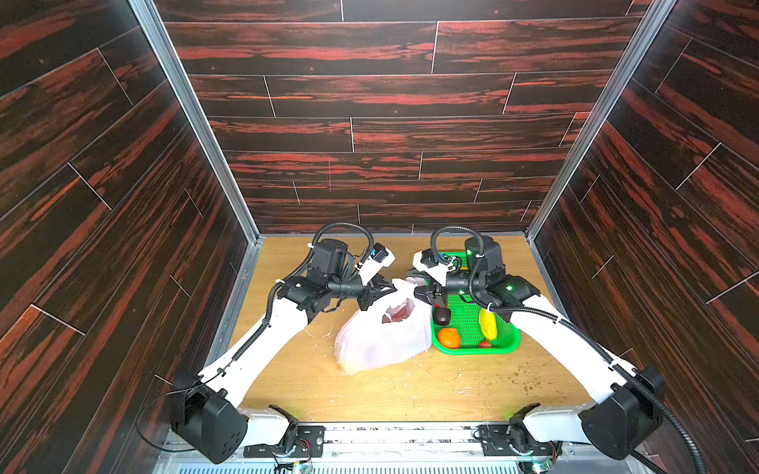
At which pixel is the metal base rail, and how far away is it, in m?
(355, 448), 0.760 m
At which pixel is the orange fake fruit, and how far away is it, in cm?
(449, 337), 86.7 cm
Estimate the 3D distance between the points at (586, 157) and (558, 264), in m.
0.374
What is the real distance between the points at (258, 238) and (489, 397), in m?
1.052
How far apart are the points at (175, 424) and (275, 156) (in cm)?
80.6
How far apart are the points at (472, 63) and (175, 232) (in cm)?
90.7
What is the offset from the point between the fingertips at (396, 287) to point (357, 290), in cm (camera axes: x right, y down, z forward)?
-9.0, 0.0, -7.5
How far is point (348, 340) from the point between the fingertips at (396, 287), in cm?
18.3
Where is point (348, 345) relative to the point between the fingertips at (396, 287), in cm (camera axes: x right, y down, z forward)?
-12.1, 14.8, 2.4
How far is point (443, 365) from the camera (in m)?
0.881
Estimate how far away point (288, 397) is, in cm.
83.4
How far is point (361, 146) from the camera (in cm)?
92.4
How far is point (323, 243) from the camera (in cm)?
59.1
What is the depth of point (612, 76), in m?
0.789
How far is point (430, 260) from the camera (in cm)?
58.2
